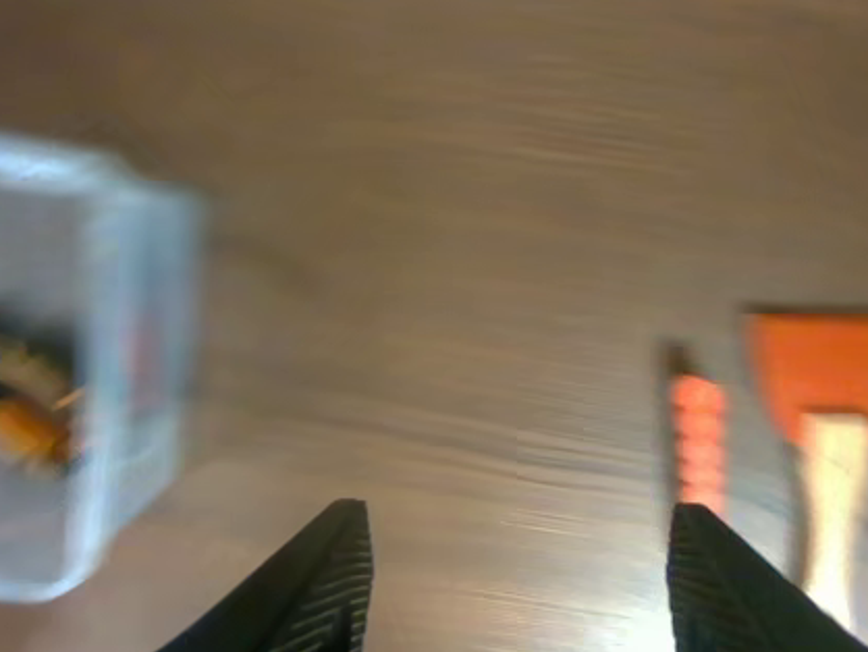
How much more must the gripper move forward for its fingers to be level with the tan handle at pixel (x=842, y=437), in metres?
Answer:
About 0.220 m along the axis.
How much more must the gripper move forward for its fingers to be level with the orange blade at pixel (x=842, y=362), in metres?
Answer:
About 0.242 m along the axis.
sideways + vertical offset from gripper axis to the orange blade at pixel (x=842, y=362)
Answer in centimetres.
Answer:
Move 17.7 cm to the right and 11.6 cm down.
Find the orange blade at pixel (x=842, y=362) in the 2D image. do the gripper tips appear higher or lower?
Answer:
In the 2D image, the gripper tips appear lower than the orange blade at pixel (x=842, y=362).
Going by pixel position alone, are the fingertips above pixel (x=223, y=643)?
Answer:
Yes.
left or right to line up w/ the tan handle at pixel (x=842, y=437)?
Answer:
Going by the photo, right.
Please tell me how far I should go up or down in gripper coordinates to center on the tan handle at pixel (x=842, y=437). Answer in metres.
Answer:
The TCP, moving up or down in the tool frame to center on the tan handle at pixel (x=842, y=437), needs to go 0.149 m down.
